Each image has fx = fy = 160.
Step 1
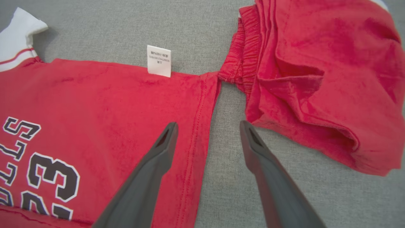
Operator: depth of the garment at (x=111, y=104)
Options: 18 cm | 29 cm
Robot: 18 cm
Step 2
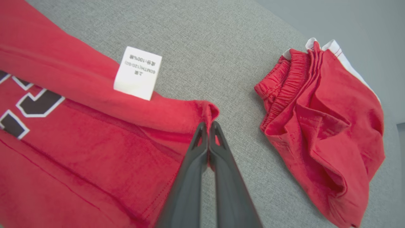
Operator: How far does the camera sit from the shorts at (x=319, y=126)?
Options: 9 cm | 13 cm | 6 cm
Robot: 13 cm
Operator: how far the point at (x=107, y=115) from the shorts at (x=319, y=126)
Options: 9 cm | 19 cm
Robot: 19 cm
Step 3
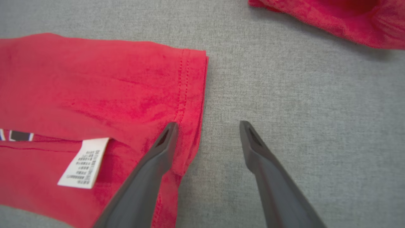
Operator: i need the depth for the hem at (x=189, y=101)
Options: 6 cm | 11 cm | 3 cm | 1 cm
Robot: 11 cm
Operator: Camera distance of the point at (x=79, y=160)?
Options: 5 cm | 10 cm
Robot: 10 cm
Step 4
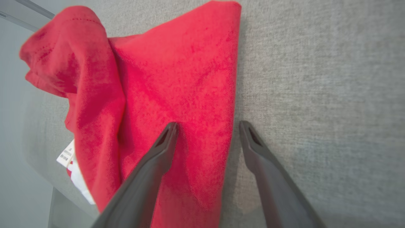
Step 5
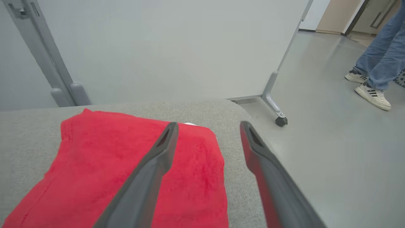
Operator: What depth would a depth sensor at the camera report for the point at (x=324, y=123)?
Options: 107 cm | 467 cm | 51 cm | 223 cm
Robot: 107 cm
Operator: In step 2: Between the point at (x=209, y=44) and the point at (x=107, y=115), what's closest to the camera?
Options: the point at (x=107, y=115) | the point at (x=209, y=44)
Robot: the point at (x=107, y=115)
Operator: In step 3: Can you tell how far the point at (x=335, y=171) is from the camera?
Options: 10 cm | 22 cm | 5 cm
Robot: 10 cm
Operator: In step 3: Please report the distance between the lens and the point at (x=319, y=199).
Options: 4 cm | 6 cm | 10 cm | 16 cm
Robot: 10 cm
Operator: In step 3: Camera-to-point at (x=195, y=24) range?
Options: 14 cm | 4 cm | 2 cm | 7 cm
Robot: 14 cm
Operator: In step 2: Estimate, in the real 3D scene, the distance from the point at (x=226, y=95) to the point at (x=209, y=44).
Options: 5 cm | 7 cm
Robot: 7 cm
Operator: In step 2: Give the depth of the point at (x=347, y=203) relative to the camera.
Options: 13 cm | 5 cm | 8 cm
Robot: 13 cm
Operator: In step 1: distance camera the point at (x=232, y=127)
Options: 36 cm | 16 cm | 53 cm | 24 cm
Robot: 16 cm
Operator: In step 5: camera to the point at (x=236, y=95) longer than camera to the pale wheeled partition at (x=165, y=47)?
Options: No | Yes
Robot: Yes
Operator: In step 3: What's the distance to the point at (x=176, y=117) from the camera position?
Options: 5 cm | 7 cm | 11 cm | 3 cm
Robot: 11 cm
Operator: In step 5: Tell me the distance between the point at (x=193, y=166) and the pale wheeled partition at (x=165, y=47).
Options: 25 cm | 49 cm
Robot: 49 cm
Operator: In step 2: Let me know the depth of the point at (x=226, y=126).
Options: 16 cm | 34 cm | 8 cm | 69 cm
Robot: 16 cm
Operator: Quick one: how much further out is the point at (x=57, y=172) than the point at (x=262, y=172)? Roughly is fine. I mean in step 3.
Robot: 3 cm
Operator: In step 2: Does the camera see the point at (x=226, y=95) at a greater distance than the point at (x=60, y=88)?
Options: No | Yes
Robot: Yes
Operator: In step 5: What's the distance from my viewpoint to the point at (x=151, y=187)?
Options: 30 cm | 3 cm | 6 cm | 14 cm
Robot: 6 cm
